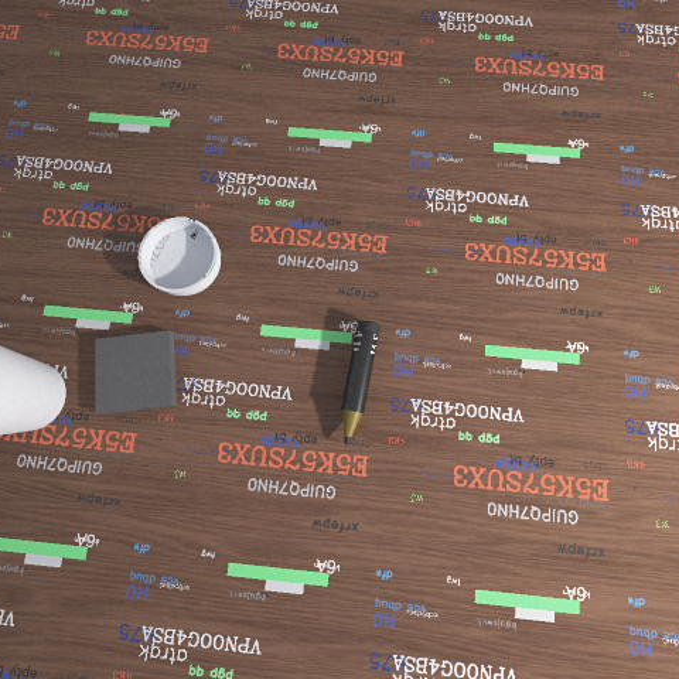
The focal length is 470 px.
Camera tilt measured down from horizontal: 78°
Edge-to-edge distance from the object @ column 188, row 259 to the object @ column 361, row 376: 12 centimeters
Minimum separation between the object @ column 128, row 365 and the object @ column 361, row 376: 12 centimeters
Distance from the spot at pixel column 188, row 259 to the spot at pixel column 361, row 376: 16 centimeters
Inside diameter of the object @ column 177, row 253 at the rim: 6 centimeters
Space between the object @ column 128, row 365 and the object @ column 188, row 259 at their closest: 3 centimeters
